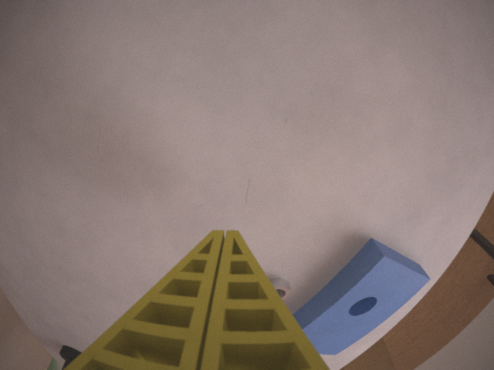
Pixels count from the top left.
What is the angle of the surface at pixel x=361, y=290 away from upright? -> 90°
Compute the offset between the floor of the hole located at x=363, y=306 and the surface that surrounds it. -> 0.4 in
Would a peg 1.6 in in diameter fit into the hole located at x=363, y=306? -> no
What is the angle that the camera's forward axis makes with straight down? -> 24°
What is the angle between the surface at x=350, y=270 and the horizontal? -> 90°
